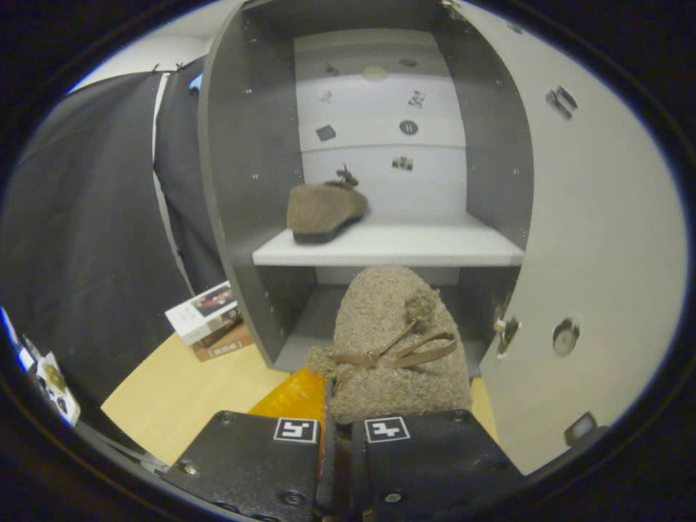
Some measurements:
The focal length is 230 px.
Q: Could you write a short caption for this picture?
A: A robot gripper holds a fuzzy brown slipper in front of an open cabinet where its likely match sits on a shelf.
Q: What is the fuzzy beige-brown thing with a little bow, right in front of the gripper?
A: It looks like a soft slipper or moccasin-style shoe with a bow and pom-poms.
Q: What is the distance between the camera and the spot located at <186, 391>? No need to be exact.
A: 38 cm.
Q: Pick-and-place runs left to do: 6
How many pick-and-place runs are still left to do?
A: 6 runs
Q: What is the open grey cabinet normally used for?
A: Storing things on its shelves
